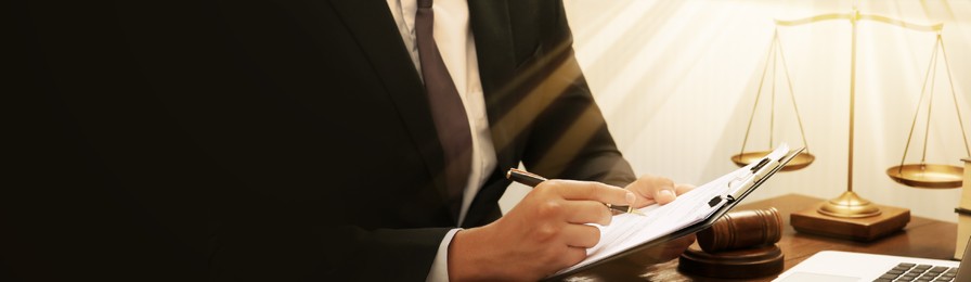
### Could you estimate how far the gold pen located at (x=539, y=179) is from the camera? (Unit: feet)
About 4.9 ft

### What's the overall length of the scale pan located at (x=761, y=154)? (Unit: feet)
About 0.4 ft

### What's the overall length of the gold pen located at (x=539, y=179)? (Unit: feet)
About 0.5 ft

### For a 0.081 ft opening, is the gold pen located at (x=539, y=179) narrow enough?
Yep

### Estimate the actual length of the gavel head. (Unit: feet)
About 0.3 ft

### Checking: how far is the white paper document located at (x=671, y=214) from the gavel head located at (x=742, y=231)? (Unit: feet)
About 0.7 ft

